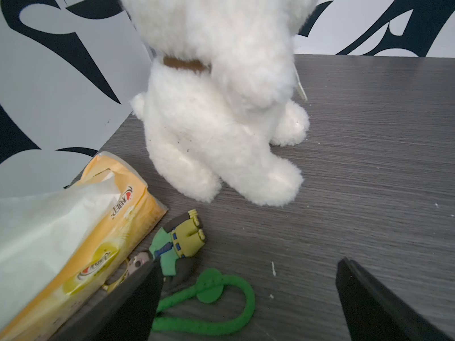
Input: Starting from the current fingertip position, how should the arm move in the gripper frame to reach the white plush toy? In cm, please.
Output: 2.0 left; 6.2 up; 6.9 forward
